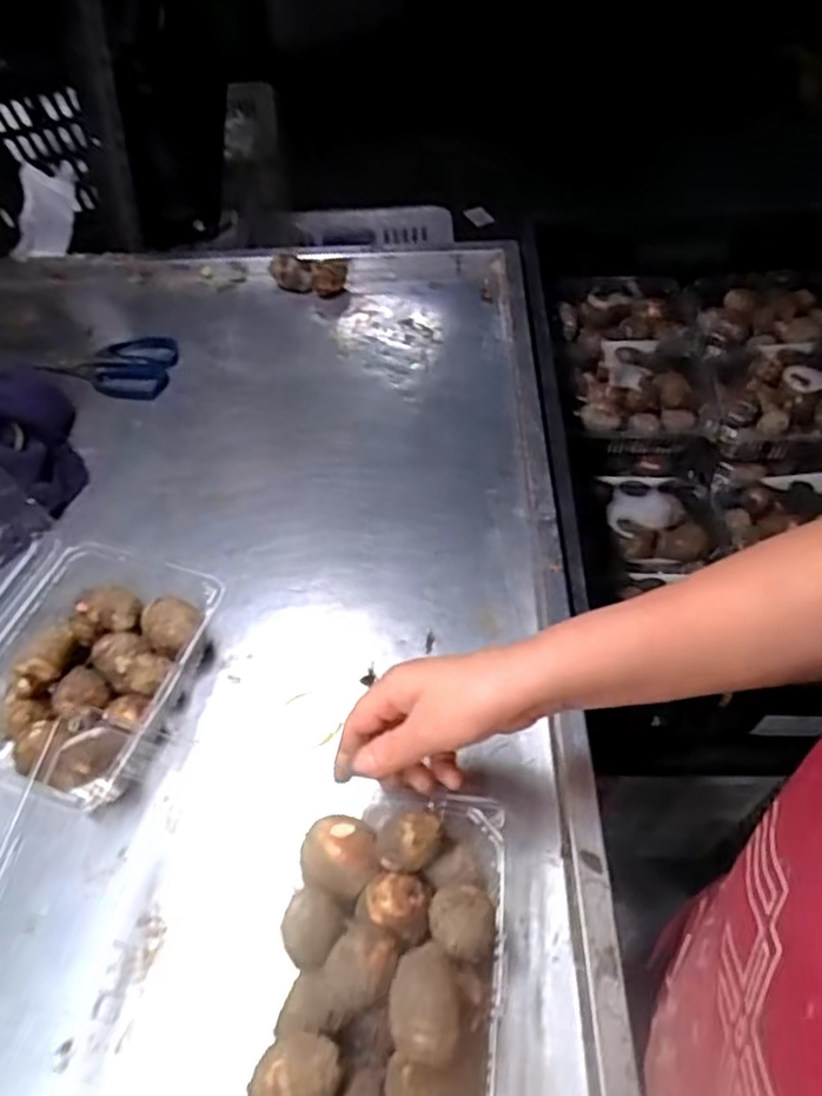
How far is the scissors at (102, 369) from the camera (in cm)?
75.1
